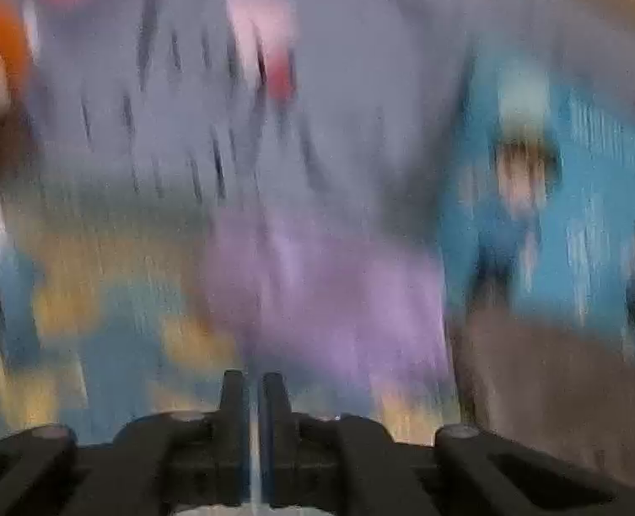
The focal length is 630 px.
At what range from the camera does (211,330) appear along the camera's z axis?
0.60 m

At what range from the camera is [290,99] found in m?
0.79

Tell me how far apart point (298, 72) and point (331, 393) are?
411 mm

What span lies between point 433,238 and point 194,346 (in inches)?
14.55

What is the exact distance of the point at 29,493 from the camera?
71mm

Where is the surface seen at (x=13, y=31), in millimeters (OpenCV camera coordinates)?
(-323, -243, 589)

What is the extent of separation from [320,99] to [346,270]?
250 millimetres

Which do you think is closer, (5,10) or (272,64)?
(5,10)

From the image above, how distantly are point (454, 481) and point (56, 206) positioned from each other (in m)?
0.70

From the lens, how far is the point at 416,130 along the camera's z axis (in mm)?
824

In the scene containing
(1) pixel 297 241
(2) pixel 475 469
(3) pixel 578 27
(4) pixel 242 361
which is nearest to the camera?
(2) pixel 475 469

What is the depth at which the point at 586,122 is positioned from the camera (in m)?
0.80

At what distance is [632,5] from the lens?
81.3 cm

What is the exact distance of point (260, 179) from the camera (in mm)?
815

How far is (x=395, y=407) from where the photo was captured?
1.967 feet

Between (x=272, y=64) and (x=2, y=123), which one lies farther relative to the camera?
(x=272, y=64)

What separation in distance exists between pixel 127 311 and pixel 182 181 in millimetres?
259

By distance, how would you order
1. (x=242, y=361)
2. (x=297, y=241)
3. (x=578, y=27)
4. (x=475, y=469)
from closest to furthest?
1. (x=475, y=469)
2. (x=242, y=361)
3. (x=297, y=241)
4. (x=578, y=27)

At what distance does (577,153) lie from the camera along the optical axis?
0.78 m

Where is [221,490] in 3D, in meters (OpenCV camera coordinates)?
(-0.015, 0.039, 0.100)

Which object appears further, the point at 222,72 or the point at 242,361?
the point at 222,72

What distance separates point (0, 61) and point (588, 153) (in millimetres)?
732

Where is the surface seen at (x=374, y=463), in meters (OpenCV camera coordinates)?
(0.009, 0.030, 0.090)
